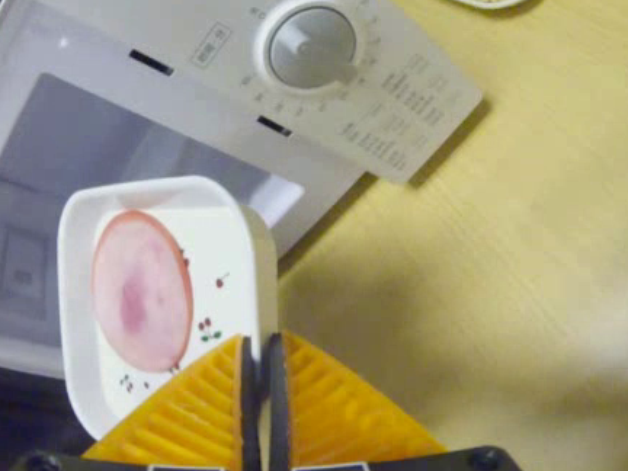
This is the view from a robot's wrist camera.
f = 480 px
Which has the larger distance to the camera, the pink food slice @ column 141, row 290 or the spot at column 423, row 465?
pink food slice @ column 141, row 290
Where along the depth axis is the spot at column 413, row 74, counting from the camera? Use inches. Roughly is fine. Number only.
9
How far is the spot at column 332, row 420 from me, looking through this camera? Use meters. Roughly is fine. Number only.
0.10
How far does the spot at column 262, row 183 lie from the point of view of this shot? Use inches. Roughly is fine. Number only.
13
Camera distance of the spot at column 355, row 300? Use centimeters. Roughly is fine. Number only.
31
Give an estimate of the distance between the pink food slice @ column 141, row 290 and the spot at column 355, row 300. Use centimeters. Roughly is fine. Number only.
15
